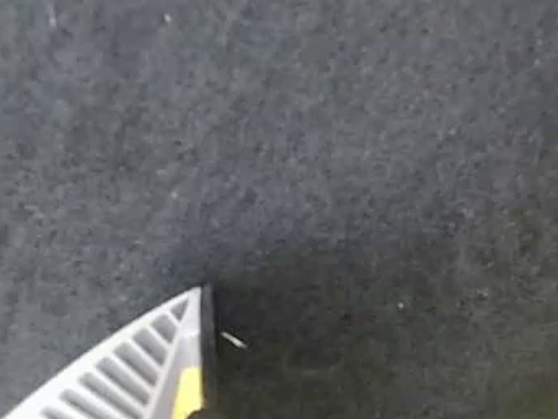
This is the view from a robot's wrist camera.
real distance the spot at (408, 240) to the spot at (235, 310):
3 cm.
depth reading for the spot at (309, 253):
11 cm.
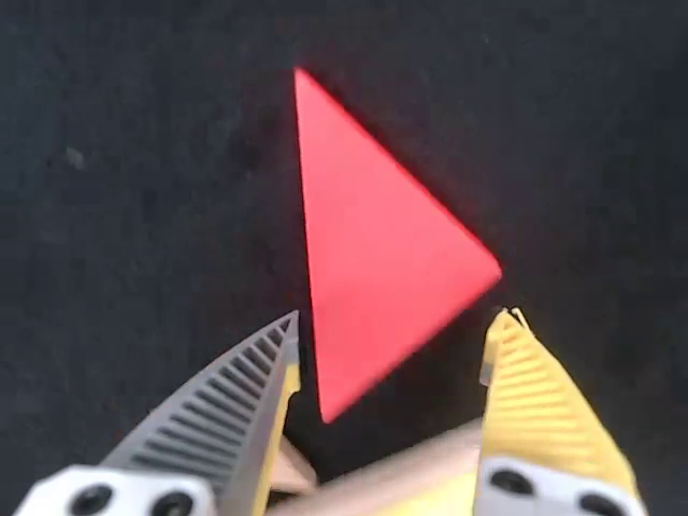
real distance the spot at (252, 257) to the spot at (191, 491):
7 cm.
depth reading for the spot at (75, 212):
13 cm.
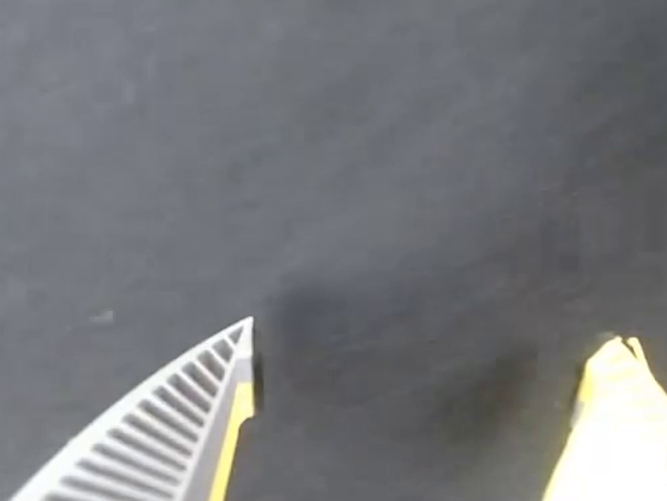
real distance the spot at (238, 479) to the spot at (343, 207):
7 cm.
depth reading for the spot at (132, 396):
10 cm.
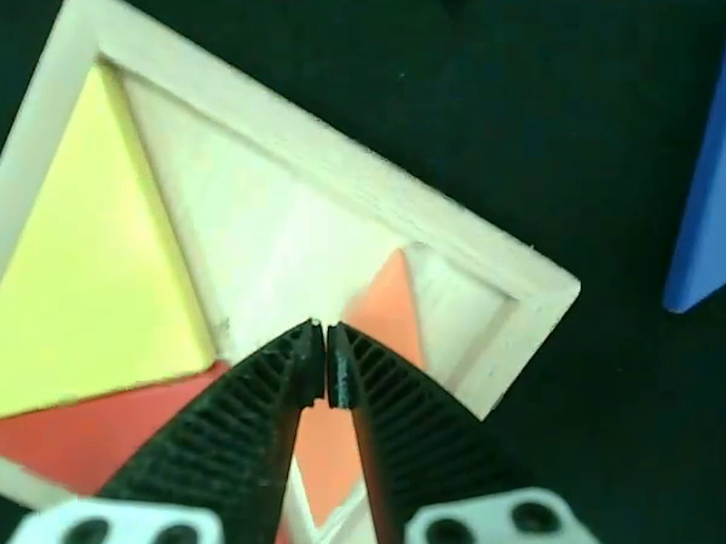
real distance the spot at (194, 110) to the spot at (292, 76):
2 cm.
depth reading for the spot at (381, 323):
14 cm.
